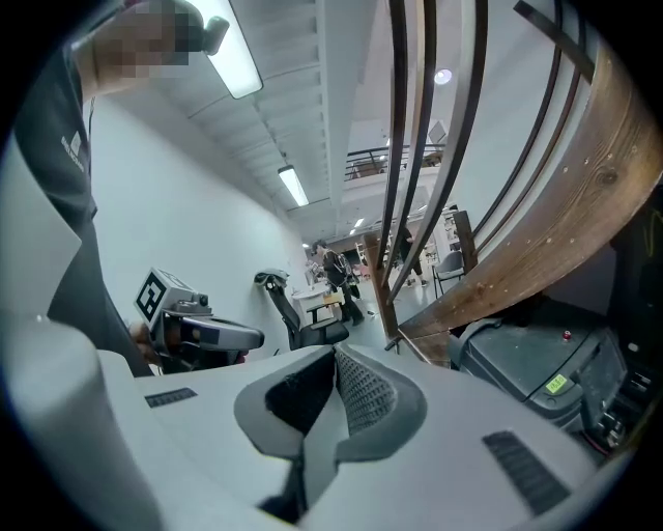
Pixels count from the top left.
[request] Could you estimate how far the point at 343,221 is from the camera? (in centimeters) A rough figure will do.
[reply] About 461 cm.
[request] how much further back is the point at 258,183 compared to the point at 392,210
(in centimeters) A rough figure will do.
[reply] About 113 cm.
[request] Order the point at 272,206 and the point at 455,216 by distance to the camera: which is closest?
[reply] The point at 455,216.
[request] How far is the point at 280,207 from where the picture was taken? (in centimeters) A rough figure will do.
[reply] About 310 cm.
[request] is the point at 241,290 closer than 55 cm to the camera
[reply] No.
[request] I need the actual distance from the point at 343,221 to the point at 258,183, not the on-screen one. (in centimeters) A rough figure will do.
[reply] About 285 cm.
